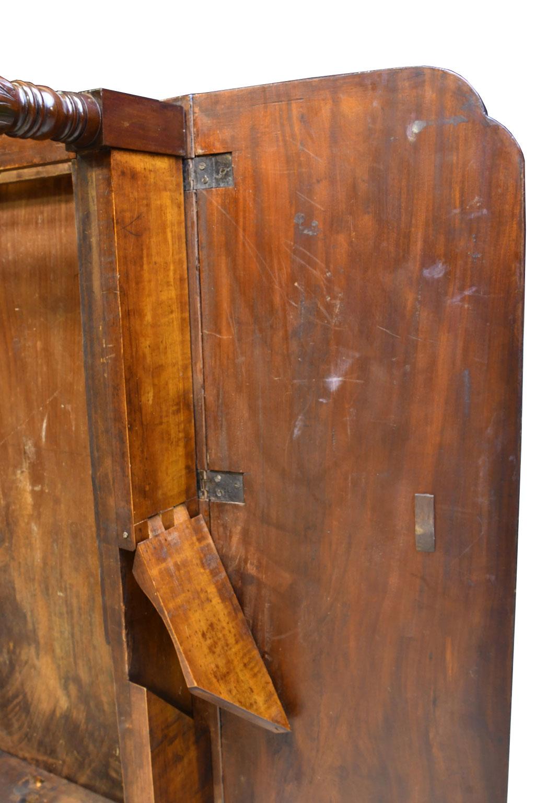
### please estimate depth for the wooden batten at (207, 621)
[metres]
1.040 meters.

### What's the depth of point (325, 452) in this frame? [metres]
1.021 meters.

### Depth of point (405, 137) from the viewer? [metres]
0.956 meters.

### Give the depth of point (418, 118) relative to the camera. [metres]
0.951 meters.

